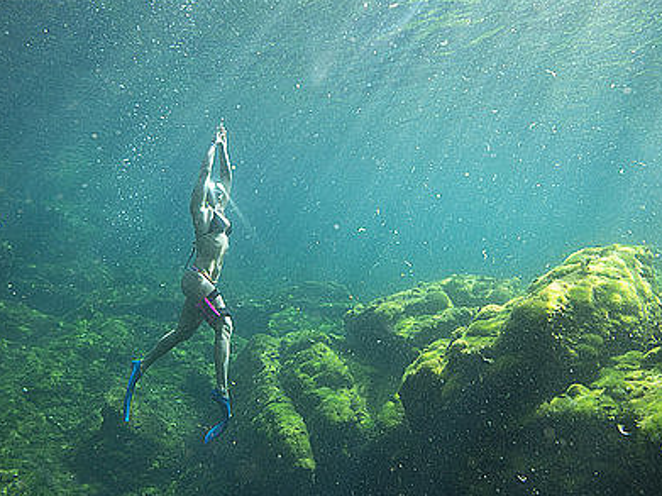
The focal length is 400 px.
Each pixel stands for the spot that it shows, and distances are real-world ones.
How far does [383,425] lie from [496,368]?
2653mm

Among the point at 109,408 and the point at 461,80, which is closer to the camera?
the point at 109,408

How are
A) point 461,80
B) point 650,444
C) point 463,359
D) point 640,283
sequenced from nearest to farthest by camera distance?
point 650,444 < point 463,359 < point 640,283 < point 461,80

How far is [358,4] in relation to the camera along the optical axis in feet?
54.8

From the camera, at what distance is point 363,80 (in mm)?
25920

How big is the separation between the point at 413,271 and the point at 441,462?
3403 cm

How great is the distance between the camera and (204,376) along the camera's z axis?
11143 mm

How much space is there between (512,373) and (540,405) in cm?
47

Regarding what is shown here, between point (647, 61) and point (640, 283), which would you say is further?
point (647, 61)

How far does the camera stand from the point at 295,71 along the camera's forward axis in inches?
959

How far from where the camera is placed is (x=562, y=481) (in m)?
4.63

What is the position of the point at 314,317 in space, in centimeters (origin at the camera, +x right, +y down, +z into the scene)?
(-79, 290, 1764)

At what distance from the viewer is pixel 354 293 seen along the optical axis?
2563cm

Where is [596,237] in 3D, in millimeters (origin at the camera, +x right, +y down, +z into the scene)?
(32926, -1566, 51666)

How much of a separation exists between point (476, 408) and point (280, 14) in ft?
58.9

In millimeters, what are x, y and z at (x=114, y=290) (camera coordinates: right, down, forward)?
(-10684, 1998, 19477)

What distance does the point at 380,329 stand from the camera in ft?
36.1

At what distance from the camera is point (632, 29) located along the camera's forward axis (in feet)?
60.9

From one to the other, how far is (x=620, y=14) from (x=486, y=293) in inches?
544

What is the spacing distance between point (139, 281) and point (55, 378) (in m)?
12.6

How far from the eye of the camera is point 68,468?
776 centimetres

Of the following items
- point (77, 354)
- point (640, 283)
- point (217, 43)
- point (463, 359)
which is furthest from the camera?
point (217, 43)

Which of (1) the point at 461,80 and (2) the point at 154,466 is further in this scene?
(1) the point at 461,80
